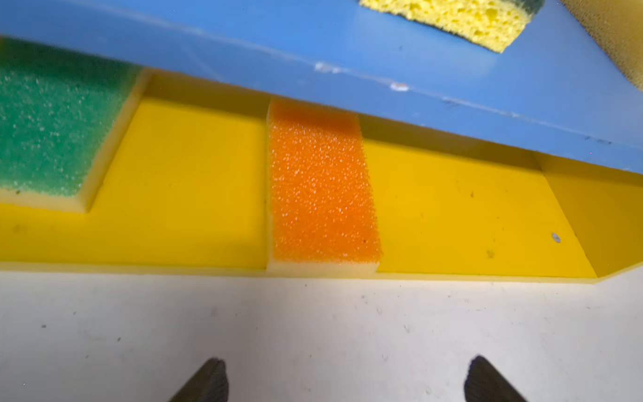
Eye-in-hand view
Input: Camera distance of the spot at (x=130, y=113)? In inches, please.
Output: 8.2in
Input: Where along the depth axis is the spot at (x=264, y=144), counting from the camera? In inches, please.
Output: 9.2in
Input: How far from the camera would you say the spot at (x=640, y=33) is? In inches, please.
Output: 5.8in
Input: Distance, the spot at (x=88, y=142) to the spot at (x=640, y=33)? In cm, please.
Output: 29.1cm
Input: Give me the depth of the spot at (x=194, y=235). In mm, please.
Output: 187mm
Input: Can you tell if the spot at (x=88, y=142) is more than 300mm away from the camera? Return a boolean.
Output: False
